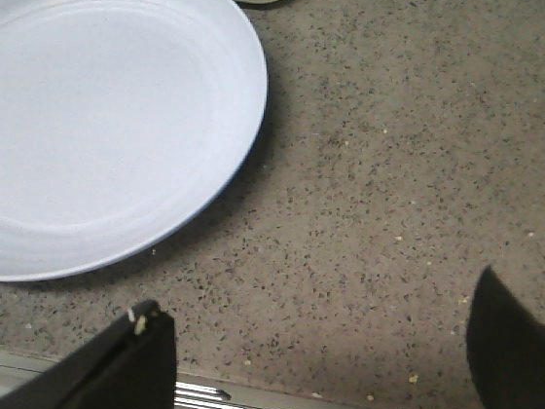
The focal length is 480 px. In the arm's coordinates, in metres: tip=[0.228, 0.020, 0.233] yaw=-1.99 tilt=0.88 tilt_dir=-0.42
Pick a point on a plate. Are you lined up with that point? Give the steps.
Plate: pixel (132, 77)
Where the gripper would land, going straight down: (321, 402)
Error right in the picture ≈ -0.116 m
Error up in the picture ≈ 0.196 m
Picture right, in the arm's axes = (cos(yaw), sin(yaw)) = (cos(-1.99), sin(-1.99)) = (-0.407, -0.913)
Picture up, in the arm's axes = (-sin(yaw), cos(yaw)) = (0.913, -0.407)
Move = error right × picture right + error up × picture up = -0.116 × (-0.407, -0.913) + 0.196 × (0.913, -0.407) = (0.226, 0.026) m
Target = tip + move = (0.228, 0.020) + (0.226, 0.026) = (0.454, 0.046) m
Distance to move = √(0.226² + 0.026²) = 0.227 m
Lined up (within 0.02 m)? 0.227 ≥ 0.02, so no
